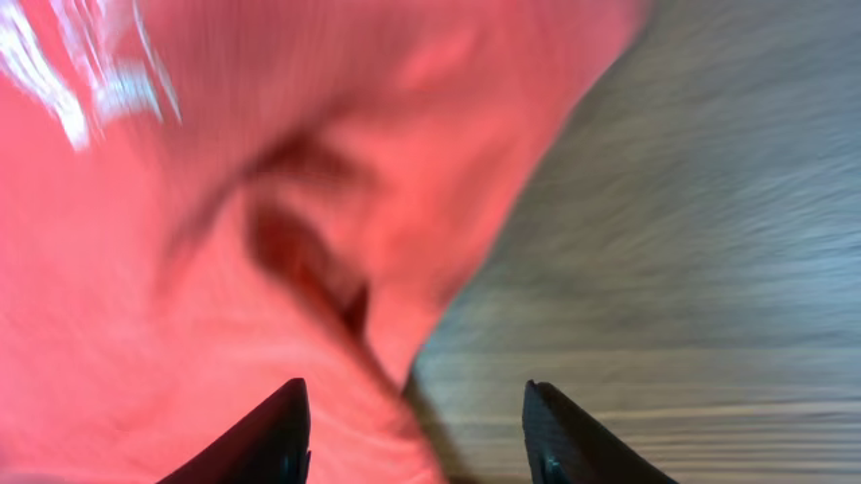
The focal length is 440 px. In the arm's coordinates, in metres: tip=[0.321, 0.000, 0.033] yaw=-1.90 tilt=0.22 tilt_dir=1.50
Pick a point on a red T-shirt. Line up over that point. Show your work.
Red T-shirt: pixel (273, 152)
Where the gripper would land: (457, 288)
Offset right in the picture ≈ -0.055 m
Offset up in the picture ≈ 0.039 m
Picture right, in the arm's axes = (cos(yaw), sin(yaw)) = (cos(-1.90), sin(-1.90)) = (-0.323, -0.946)
Picture up, in the arm's axes = (-sin(yaw), cos(yaw)) = (0.946, -0.323)
Move = offset right * picture right + offset up * picture up = -0.055 * (-0.323, -0.946) + 0.039 * (0.946, -0.323) = (0.055, 0.039) m
Goal = tip + move = (0.321, 0.000) + (0.055, 0.039) = (0.376, 0.039) m
Length of the move = sqrt(0.055^2 + 0.039^2) = 0.067 m
Already lined up (within 0.02 m)? 0.067 >= 0.02, so no
